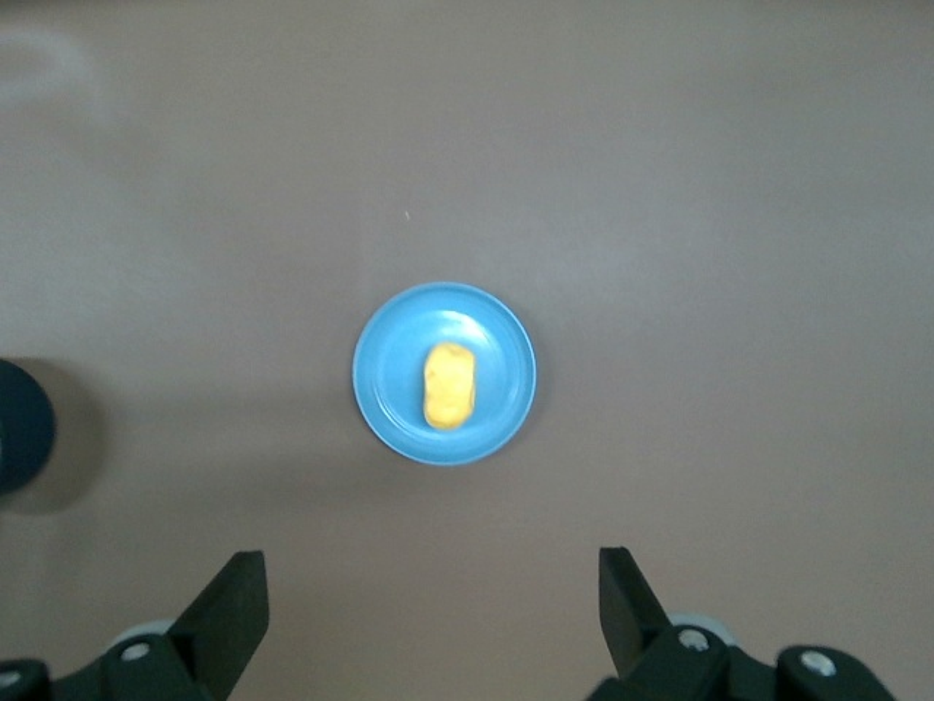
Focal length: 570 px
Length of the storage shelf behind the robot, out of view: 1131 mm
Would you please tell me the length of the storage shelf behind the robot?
1131 mm
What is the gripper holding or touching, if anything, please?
Nothing.
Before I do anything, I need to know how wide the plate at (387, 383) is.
19.8 centimetres
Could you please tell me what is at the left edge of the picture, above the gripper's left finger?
It is a dark blue, rounded object that is only partly in view.
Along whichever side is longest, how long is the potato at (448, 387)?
9.0 centimetres
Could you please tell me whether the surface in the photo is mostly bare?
Yes, mostly bare.
